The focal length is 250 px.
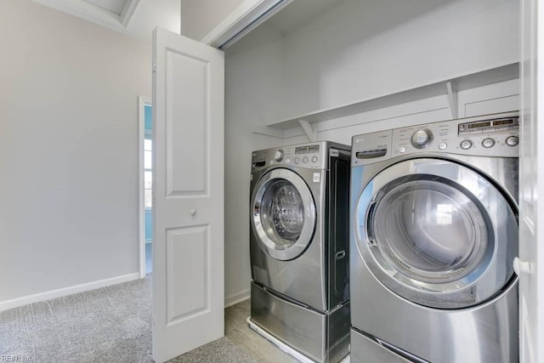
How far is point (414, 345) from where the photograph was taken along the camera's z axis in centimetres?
106

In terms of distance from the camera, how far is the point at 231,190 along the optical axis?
2.20m

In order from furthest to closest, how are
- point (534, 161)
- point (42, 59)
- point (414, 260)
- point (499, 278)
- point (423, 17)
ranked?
point (42, 59) → point (423, 17) → point (414, 260) → point (499, 278) → point (534, 161)

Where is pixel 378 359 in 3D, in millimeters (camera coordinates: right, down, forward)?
(500, 832, 1180)

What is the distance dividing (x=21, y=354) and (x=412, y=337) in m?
2.20

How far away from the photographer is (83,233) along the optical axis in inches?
94.4

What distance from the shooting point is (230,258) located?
219 cm

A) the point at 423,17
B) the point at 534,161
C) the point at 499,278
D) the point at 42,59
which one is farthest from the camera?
the point at 42,59

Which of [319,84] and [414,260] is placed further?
[319,84]

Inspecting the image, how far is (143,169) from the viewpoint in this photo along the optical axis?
8.98ft

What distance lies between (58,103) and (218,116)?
1.70m

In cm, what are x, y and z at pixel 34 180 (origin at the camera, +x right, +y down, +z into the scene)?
(-205, -1, 217)

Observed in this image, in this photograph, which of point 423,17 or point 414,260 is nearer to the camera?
point 414,260

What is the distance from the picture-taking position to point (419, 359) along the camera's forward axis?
3.47 ft

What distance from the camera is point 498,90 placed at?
141cm

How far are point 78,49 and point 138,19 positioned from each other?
0.64 meters

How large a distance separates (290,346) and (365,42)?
7.50ft

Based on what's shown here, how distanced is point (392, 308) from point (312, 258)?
46 cm

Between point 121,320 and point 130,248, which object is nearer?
point 121,320

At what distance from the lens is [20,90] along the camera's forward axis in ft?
6.93

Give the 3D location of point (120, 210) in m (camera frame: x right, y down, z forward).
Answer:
(-1.57, 0.30, 2.61)

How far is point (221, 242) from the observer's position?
1.71 metres

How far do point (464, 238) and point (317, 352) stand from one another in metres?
1.02
